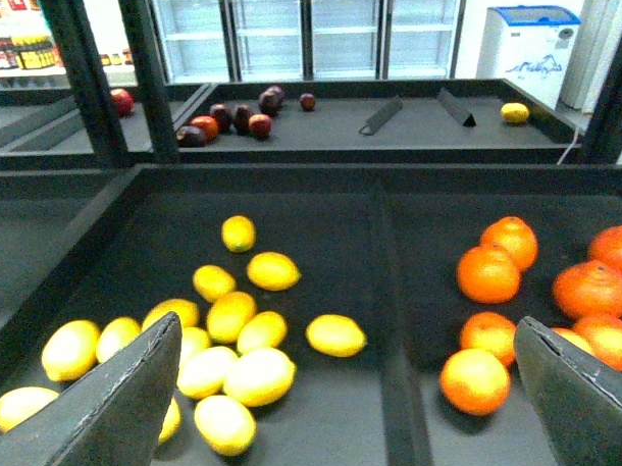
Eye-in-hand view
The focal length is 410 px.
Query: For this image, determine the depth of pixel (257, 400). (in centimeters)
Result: 48.6
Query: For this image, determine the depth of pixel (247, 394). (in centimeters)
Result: 48.3
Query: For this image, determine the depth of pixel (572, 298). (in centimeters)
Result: 58.3
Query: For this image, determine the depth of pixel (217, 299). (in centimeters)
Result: 63.5
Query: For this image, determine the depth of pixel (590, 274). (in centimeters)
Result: 58.1
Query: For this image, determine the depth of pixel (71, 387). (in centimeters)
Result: 7.2
